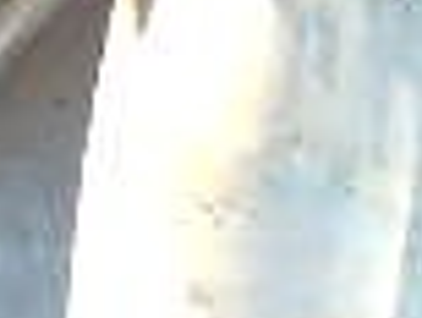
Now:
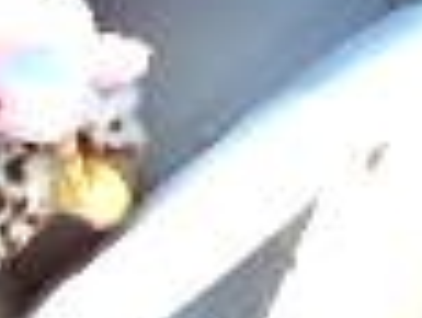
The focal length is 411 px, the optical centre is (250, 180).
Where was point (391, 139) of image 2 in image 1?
[153, 13]
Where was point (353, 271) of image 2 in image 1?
[146, 119]
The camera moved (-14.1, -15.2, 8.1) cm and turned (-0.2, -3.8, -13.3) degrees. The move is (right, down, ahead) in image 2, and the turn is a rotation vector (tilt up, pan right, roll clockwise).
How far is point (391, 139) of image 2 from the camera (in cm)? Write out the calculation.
In image 1: (153, 13)
Lens distortion: too large to triangulate
Depth ≈ 31.1 cm
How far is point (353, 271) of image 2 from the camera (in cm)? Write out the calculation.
In image 1: (146, 119)
Lens distortion: small
With the camera's turn undone = (146, 119) rotated by (0.2, 3.8, 13.3) degrees = (191, 99)
Shift in y = 99 - 271 = -172 px
Pixels from centre = 99 - 180 = -81 px
Depth = (focal length × move down - pixels from centre × move ahead) / shift = (411 × (-15.2) - (-81) × 8.1) / (-172) = (-6247.2 - (-656.1)) / (-172) = -5591.1 / (-172) = 32.5 cm
